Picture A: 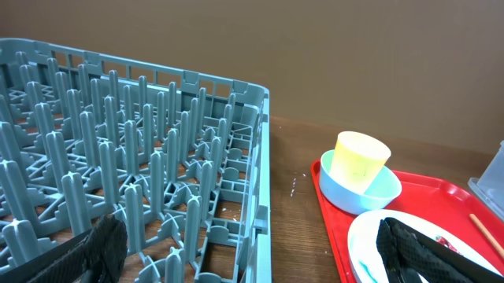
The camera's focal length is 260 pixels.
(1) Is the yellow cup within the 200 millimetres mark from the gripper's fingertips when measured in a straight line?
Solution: No
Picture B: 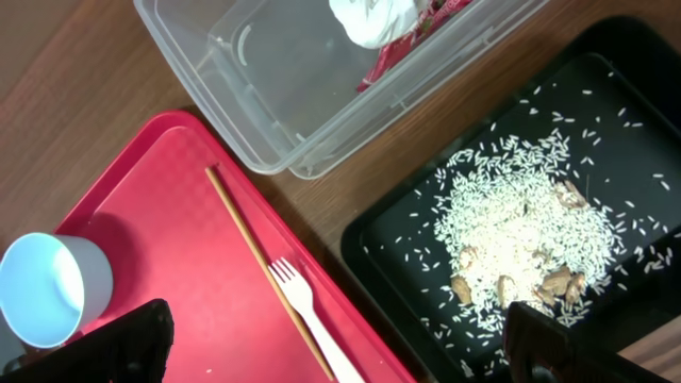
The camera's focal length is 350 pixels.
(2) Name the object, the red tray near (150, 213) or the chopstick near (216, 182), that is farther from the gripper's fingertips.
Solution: The red tray
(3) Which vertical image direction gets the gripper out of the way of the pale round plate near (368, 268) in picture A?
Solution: Up
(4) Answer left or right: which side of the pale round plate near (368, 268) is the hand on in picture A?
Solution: Left
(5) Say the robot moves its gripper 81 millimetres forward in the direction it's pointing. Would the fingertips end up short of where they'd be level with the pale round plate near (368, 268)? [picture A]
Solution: Yes
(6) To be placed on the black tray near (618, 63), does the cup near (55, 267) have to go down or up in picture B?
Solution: Up
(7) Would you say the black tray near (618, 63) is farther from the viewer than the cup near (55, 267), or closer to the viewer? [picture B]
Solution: Closer
